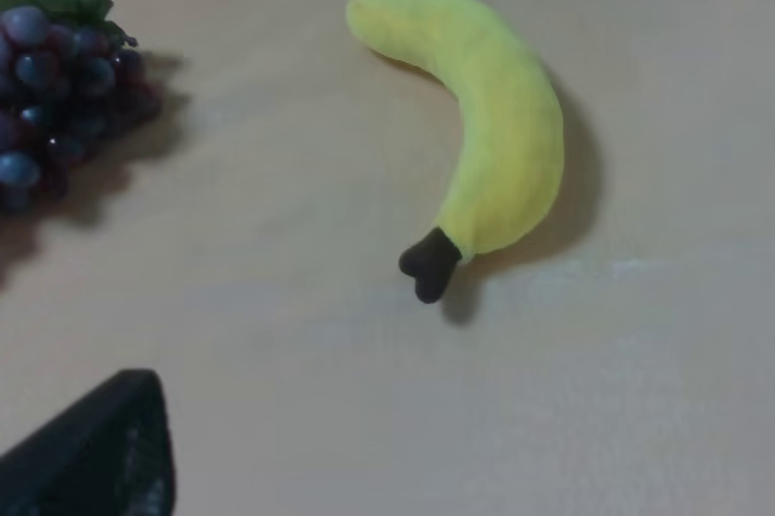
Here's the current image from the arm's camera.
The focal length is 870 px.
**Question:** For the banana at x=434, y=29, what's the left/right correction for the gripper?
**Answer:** Left by 0.6 centimetres.

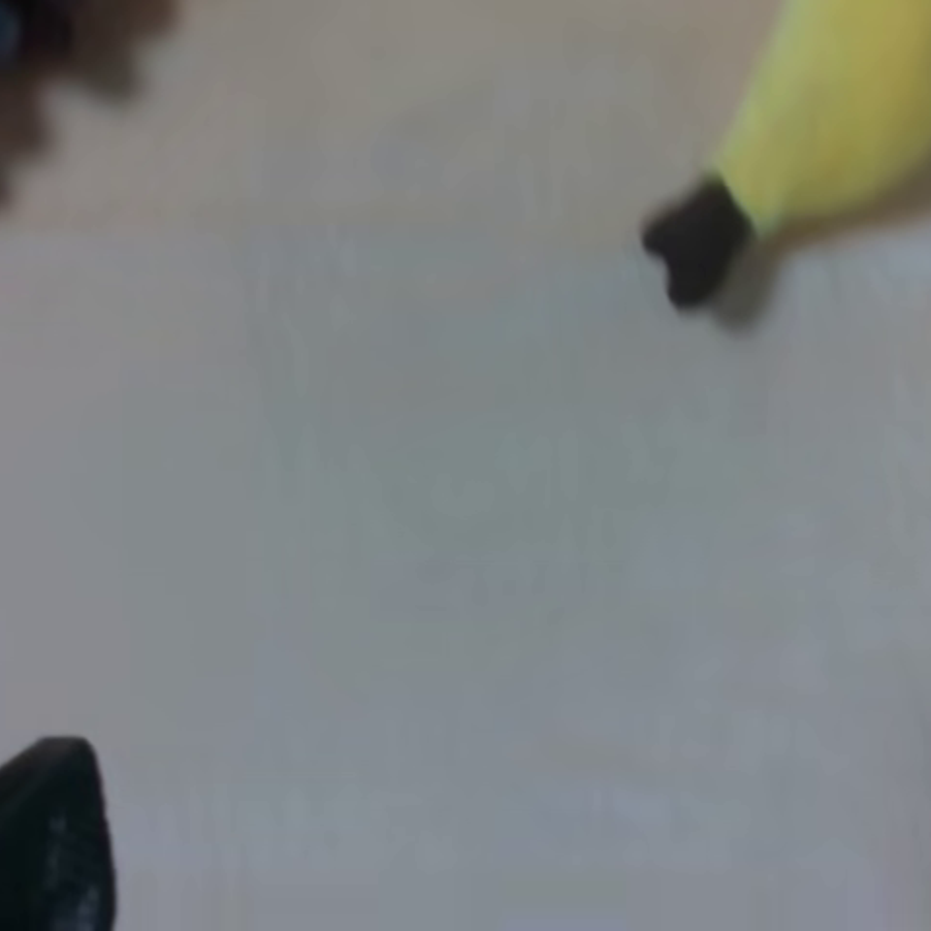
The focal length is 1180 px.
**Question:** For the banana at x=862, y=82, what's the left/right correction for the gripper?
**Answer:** Right by 8.2 centimetres.

